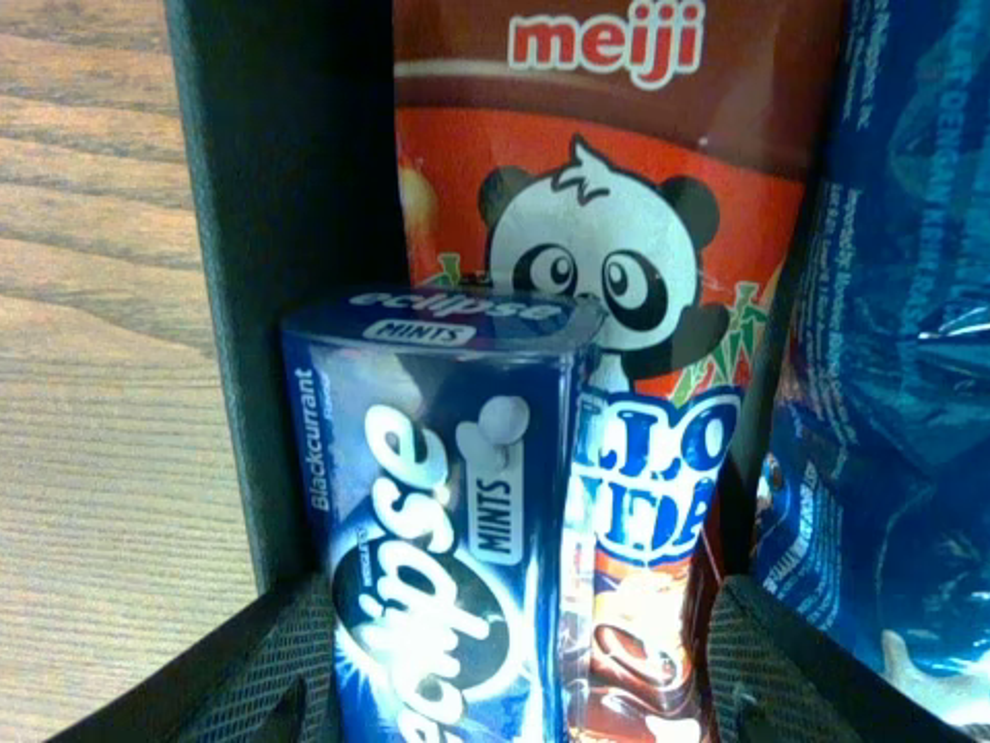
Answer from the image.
Moving the blue Eclipse gum box at (438, 372) over to the packet at (966, 504) requires a horizontal shift in the frame to the right.
Vertical direction in the photo, the blue Eclipse gum box at (438, 372) to the packet at (966, 504): down.
